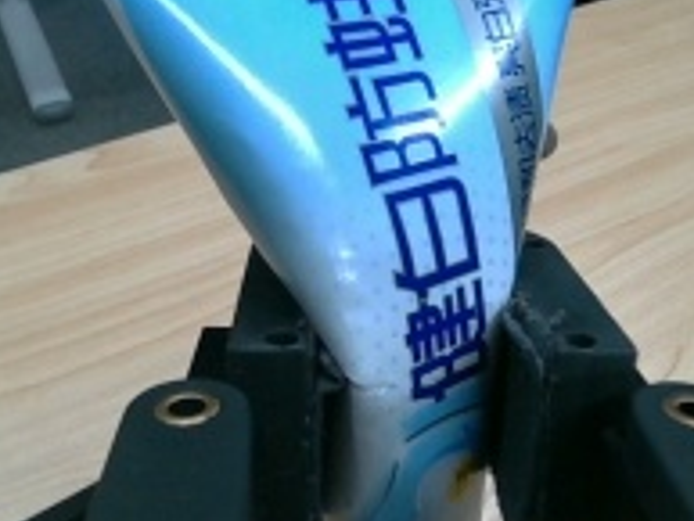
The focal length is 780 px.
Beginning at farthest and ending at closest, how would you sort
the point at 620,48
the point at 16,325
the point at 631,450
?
the point at 620,48 → the point at 16,325 → the point at 631,450

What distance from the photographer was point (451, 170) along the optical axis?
3.35 inches

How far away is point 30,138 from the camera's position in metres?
1.32

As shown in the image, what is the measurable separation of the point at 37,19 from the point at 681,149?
1.42m

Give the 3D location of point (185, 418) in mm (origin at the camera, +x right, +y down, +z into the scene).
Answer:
(-15, 15, 72)

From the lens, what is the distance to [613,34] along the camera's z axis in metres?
0.52

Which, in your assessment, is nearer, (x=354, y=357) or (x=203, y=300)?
(x=354, y=357)

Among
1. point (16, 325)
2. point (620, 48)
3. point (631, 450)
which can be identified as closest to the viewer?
point (631, 450)

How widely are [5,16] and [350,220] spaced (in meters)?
1.60

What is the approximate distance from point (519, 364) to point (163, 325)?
27.0 cm

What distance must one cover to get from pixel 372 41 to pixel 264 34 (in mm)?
12

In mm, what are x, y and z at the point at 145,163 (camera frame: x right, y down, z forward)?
(-103, -50, 395)

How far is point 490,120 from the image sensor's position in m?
0.09

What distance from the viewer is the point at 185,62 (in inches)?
3.16

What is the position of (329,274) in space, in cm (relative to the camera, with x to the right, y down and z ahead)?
(-0.2, 0.2, 8.3)

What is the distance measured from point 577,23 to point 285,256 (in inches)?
19.27

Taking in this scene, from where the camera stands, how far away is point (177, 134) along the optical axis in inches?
16.20

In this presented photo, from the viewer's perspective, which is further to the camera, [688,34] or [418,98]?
[688,34]

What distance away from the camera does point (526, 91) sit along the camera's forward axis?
89 millimetres

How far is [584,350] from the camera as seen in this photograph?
0.255 feet

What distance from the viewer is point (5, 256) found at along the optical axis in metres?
0.35

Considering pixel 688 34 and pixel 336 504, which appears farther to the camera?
pixel 688 34
